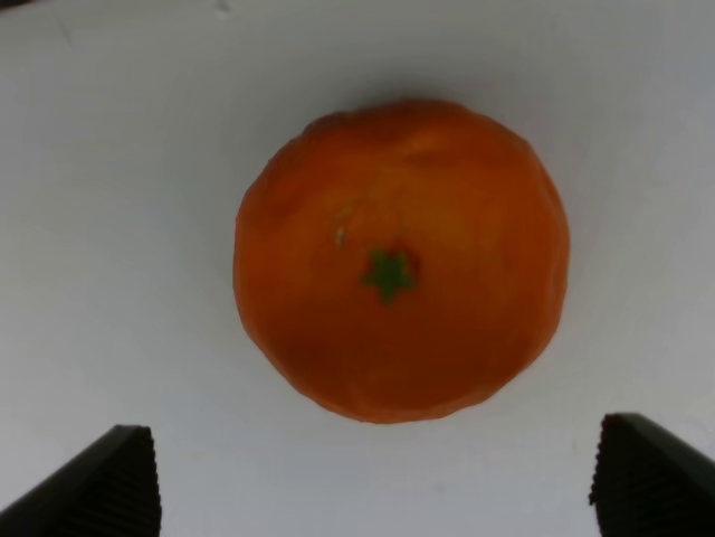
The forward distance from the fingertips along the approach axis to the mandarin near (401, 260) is 1.9 cm.
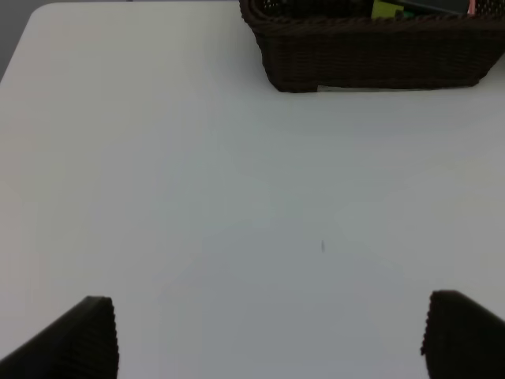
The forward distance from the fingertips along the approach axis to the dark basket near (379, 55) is 41.3 cm.
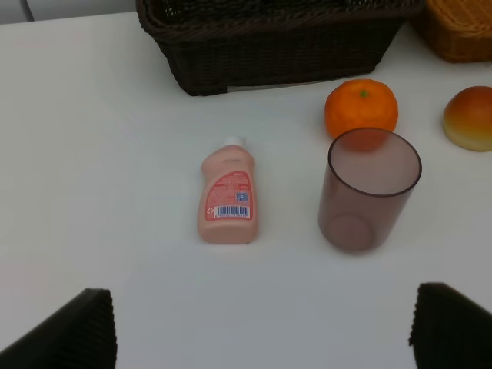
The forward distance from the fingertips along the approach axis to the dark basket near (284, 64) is 42.4 cm.
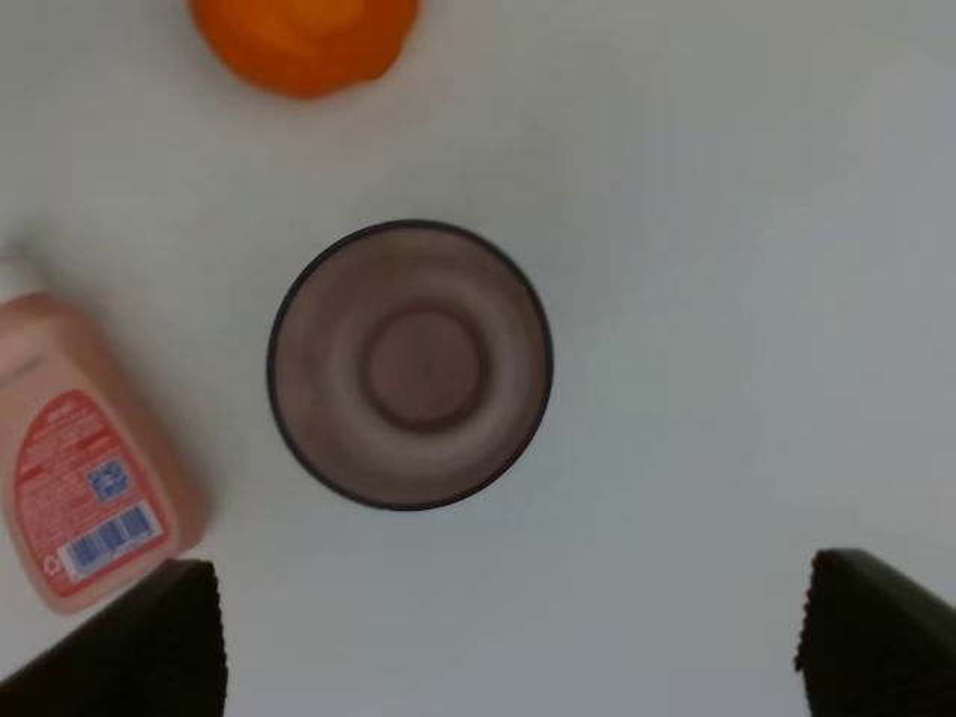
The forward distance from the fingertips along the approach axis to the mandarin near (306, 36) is 18.4 cm.
